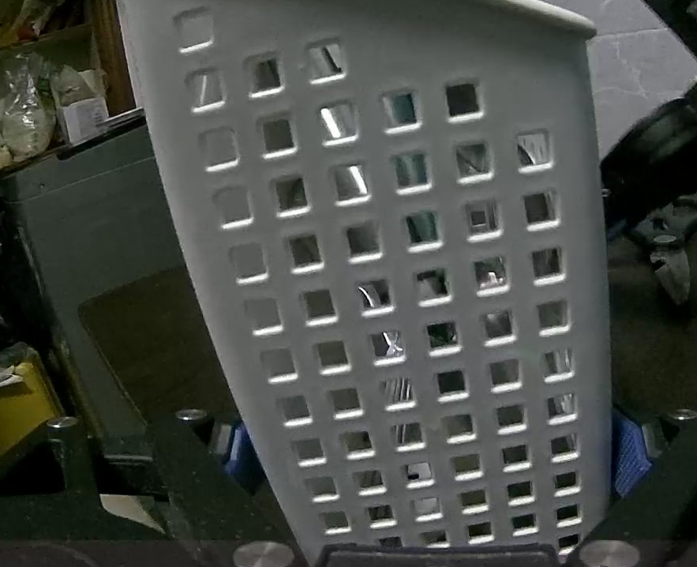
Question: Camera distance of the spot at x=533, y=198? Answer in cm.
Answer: 8.8cm

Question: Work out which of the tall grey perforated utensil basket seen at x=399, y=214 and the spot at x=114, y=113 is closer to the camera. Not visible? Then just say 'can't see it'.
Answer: the tall grey perforated utensil basket seen at x=399, y=214

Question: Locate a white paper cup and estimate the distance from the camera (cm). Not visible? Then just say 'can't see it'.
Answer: can't see it

